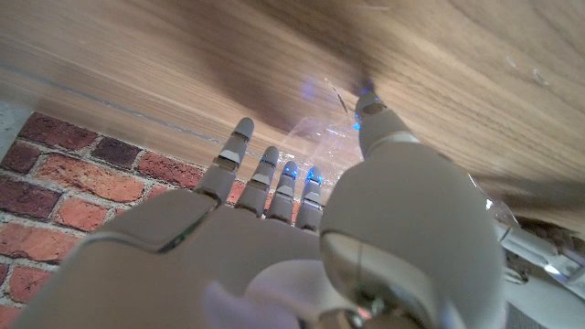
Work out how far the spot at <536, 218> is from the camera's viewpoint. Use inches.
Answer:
~10.3 in.
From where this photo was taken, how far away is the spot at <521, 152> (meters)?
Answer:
~0.148 m.
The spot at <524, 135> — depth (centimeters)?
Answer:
~13.2 cm.
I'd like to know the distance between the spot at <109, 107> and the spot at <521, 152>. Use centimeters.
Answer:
~45.9 cm.
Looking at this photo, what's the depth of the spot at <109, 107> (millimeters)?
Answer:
~290 mm.
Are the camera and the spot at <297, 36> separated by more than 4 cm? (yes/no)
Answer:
Yes.
